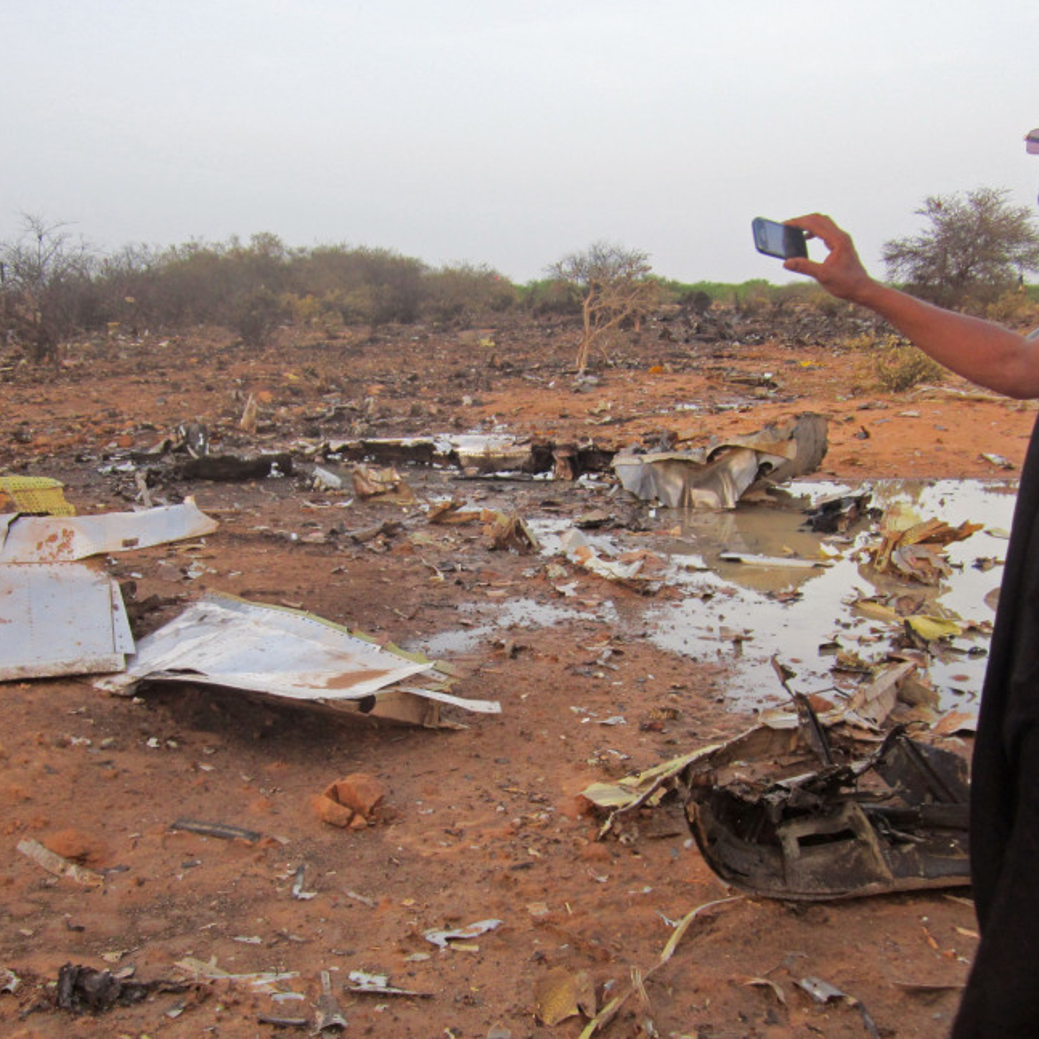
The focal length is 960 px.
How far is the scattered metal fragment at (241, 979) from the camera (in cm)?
253.9
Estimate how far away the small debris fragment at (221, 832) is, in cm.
338.5
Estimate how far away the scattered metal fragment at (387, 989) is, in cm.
251.2
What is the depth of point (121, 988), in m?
2.44
